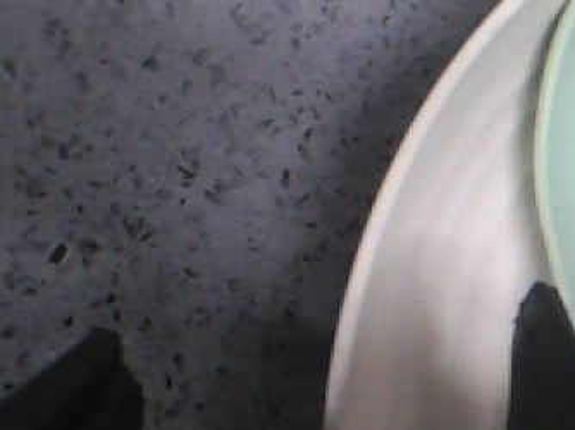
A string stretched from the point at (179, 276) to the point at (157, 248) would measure six millimetres.
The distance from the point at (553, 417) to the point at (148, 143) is eighty-six millimetres.
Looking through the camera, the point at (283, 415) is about one hundred fifty-four millimetres away.
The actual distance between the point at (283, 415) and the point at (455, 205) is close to forty-nine millimetres.
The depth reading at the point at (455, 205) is one hundred fifty-two millimetres.
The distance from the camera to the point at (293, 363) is one hundred fifty-six millimetres.
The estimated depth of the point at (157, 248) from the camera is one hundred fifty-three millimetres.
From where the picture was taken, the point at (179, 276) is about one hundred fifty-three millimetres away.
